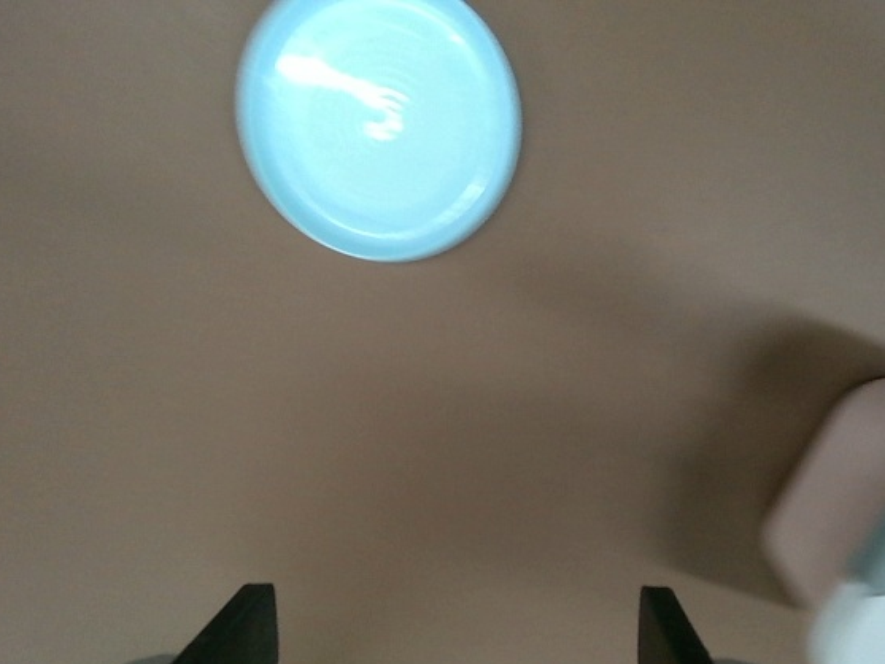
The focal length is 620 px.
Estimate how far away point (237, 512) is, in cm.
52.9
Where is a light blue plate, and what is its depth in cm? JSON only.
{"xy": [380, 104], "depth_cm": 42.5}
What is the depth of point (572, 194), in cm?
45.6
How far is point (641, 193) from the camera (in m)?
0.458
